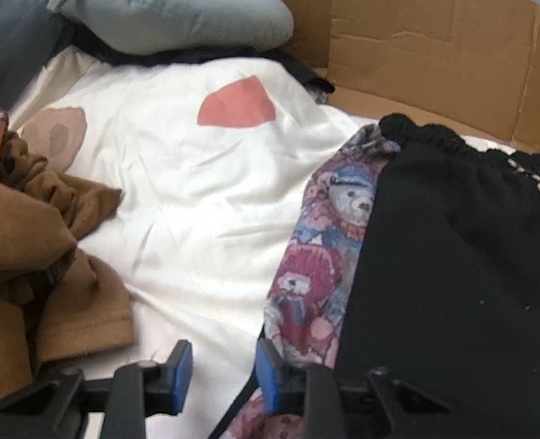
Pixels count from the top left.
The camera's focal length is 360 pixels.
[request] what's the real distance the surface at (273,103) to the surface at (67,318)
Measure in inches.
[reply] ~9.2 inches
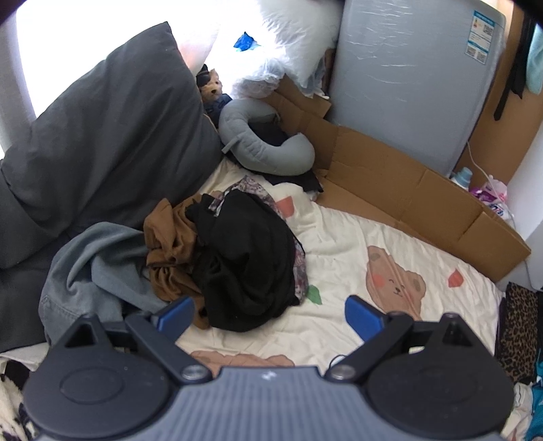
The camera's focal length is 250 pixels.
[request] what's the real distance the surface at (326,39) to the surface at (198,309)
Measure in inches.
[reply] ~29.0 inches
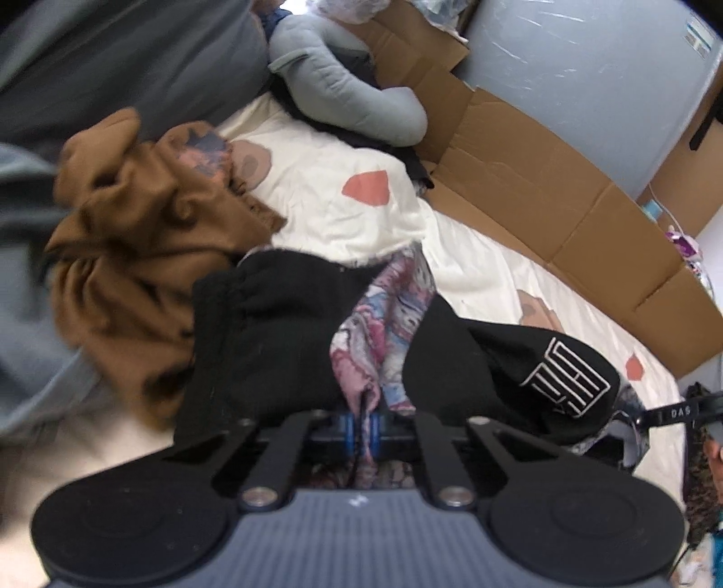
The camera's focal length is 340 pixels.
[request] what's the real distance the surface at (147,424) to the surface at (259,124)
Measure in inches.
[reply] ~15.8 inches
